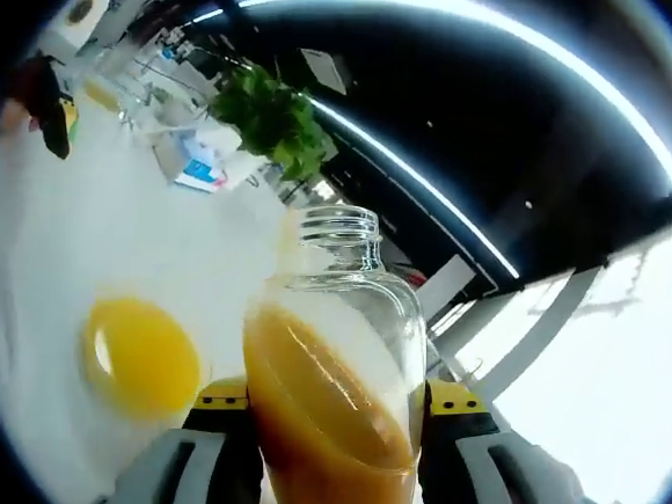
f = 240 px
distance between pixel [231, 202] and pixel [177, 404] (centimetres) ... 49
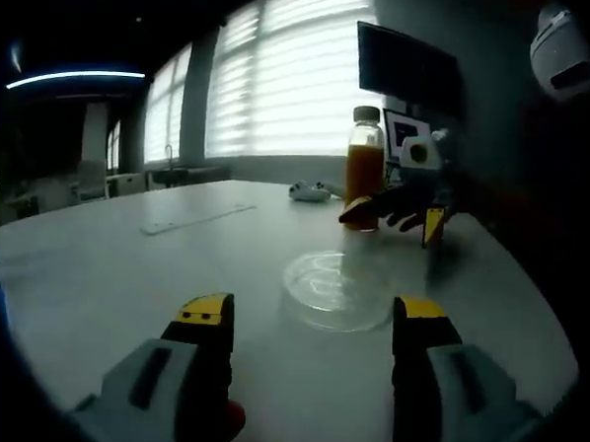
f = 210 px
distance between pixel [439, 296] and pixel [151, 286] (centimetres) ... 31
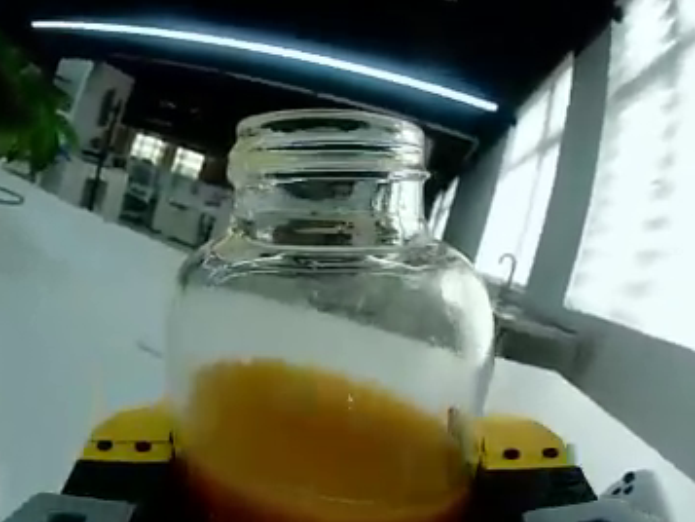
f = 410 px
distance between pixel [548, 217] and pixel [365, 39] (centimetres) ... 235
